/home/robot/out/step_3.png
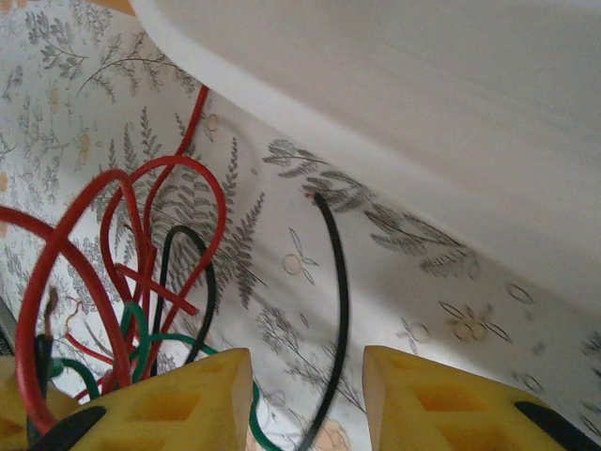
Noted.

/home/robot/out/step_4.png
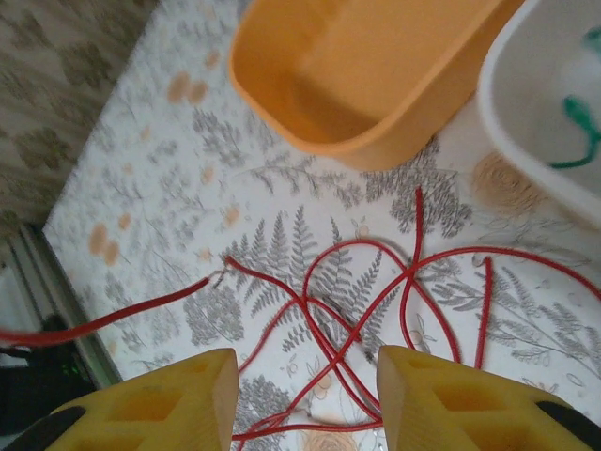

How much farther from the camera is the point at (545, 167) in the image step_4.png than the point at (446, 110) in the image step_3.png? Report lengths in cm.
3.3
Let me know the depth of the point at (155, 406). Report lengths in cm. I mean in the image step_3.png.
7.0
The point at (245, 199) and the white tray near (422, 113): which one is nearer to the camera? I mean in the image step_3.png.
white tray near (422, 113)
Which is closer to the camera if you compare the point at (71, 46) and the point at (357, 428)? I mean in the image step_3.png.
point at (357, 428)
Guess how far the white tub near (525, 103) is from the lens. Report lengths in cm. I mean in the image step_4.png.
18.6
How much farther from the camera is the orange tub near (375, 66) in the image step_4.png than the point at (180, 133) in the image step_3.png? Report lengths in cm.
9.2
